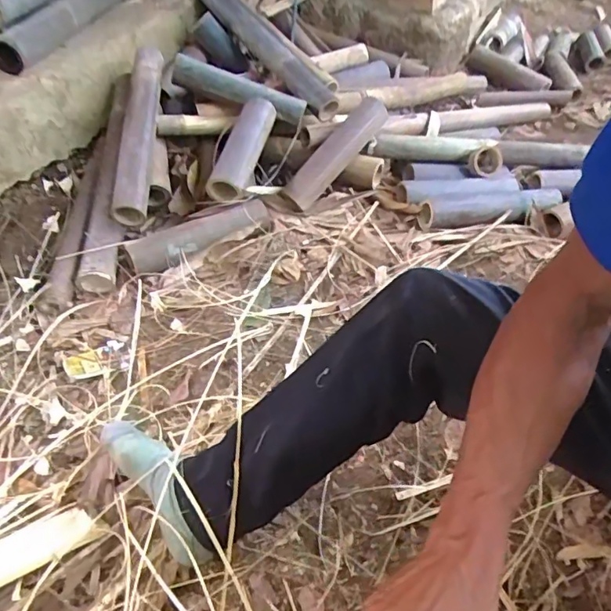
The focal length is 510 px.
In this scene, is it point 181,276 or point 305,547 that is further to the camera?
point 181,276

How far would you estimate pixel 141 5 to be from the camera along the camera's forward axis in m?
1.425

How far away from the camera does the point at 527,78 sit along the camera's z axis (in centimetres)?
172.8

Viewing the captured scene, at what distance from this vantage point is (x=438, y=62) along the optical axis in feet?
5.415

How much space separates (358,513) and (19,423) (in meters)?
0.558

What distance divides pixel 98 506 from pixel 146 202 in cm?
63.8

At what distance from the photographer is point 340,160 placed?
4.031ft

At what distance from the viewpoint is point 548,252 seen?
117.4 cm

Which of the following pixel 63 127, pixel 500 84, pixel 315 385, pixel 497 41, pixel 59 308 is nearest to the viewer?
pixel 315 385

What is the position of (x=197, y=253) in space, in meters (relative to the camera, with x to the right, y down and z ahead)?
(-0.235, -0.113, 1.107)

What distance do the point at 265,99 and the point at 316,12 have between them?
0.760 m

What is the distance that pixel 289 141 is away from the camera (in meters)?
1.349

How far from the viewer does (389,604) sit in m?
0.371

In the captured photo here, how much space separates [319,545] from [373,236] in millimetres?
698

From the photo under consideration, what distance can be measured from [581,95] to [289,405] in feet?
5.630

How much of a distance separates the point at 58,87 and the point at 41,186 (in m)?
0.223

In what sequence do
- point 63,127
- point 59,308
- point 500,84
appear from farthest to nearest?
point 500,84, point 63,127, point 59,308

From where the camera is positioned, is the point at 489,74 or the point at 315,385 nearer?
the point at 315,385

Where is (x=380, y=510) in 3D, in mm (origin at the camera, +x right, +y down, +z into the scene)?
(112, 306, 761)

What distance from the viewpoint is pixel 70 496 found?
74.4cm

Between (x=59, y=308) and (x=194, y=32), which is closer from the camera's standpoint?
(x=59, y=308)

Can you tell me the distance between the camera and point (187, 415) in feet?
2.774

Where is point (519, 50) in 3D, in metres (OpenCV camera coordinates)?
(0.803, -0.956, 1.912)
